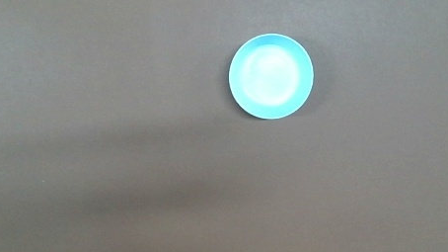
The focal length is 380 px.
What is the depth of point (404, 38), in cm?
57.0
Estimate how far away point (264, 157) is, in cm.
61.9
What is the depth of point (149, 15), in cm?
57.5
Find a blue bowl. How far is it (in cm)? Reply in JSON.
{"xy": [272, 66], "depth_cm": 58.2}
